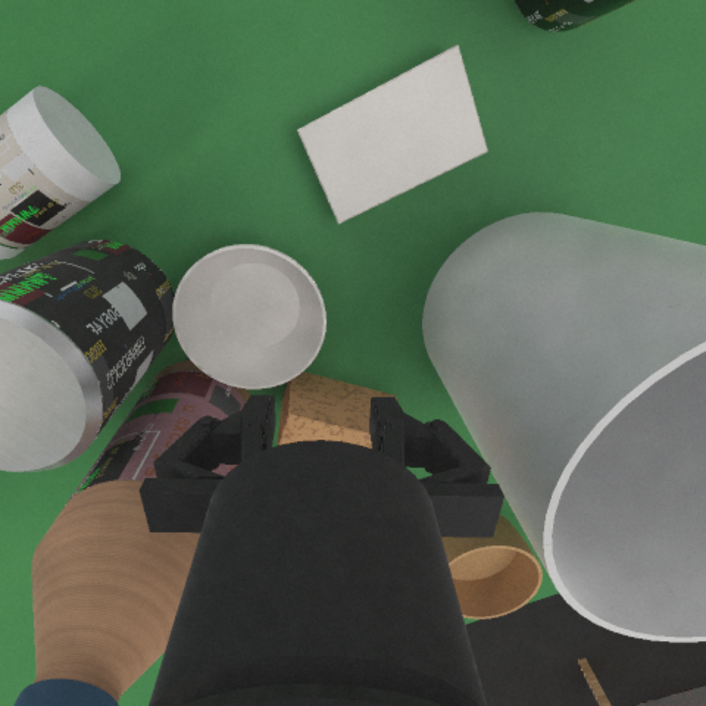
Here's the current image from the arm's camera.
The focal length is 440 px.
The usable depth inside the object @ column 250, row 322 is 26 mm.
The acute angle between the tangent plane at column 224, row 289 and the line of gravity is 89 deg.
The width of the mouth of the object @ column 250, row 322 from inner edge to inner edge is 78 mm.
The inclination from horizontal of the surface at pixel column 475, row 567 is 0 deg.
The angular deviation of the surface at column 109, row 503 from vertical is 0 deg.
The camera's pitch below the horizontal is 65 deg.
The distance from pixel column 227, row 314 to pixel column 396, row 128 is 133 mm.
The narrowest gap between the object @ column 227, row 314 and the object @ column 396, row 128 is 28 mm.
